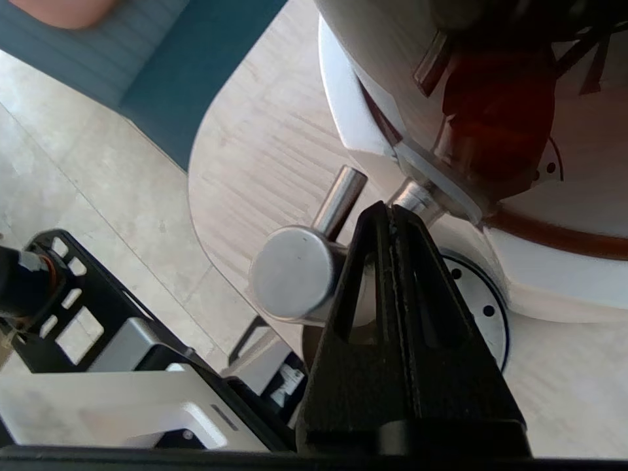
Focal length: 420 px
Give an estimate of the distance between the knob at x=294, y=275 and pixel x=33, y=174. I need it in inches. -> 88.5 inches
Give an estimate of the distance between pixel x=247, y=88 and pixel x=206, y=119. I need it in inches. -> 2.4 inches
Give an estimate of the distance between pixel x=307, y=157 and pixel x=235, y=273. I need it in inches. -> 5.5 inches
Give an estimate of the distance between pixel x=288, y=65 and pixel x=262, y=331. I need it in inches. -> 28.1 inches
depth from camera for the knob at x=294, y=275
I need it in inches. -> 4.8 inches
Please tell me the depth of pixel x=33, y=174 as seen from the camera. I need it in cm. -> 197.5 centimetres
